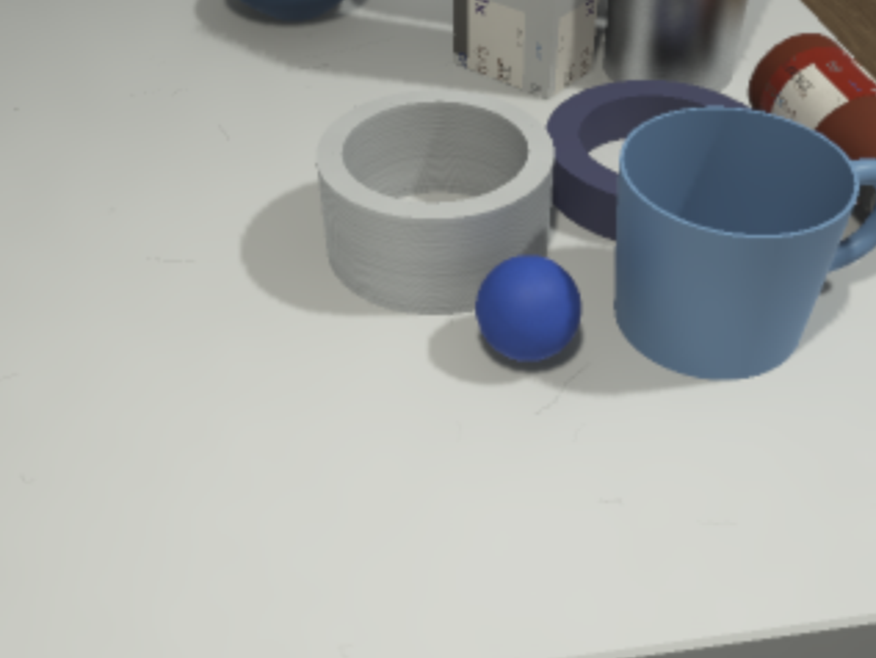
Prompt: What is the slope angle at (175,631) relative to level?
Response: ~0 degrees

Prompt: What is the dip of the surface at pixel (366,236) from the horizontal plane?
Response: ~90 degrees

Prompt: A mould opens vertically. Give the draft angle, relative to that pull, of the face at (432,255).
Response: ~0 degrees

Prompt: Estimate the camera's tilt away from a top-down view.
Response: ~47 degrees

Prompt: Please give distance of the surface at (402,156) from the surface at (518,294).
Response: ~0.12m

